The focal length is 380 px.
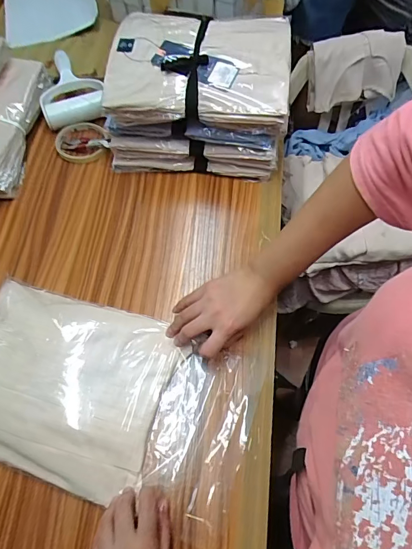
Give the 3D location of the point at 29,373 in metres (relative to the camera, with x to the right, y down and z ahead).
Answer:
(-0.206, 0.115, 0.447)

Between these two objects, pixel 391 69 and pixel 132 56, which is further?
pixel 391 69

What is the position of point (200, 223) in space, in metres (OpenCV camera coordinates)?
(-0.008, -0.078, 0.582)

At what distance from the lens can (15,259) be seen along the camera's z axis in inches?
22.84

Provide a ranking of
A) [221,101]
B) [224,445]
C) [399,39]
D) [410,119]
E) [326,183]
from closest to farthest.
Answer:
[410,119] < [326,183] < [224,445] < [221,101] < [399,39]

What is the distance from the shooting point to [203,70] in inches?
20.62

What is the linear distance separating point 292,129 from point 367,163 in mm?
742

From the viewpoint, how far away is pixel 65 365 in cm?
45.4

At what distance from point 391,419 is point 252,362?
279mm

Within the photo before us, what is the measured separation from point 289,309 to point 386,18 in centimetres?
119.7

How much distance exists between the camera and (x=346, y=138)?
3.328 feet

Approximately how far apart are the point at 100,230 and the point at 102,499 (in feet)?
1.164

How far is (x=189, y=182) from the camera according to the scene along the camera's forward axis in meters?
0.630

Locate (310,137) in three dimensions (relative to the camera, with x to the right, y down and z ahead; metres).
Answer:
(0.282, -0.369, 1.029)

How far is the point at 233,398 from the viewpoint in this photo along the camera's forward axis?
46.6 centimetres

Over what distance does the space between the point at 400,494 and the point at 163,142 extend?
0.530 metres

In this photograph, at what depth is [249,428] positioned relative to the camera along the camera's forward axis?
1.486 feet

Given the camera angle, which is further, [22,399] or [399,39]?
[399,39]

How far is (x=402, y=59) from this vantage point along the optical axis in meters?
0.897

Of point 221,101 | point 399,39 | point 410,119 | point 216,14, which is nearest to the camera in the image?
point 410,119

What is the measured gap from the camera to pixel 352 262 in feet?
2.795

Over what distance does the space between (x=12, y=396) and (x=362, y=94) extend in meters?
0.974

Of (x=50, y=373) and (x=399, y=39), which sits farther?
(x=399, y=39)
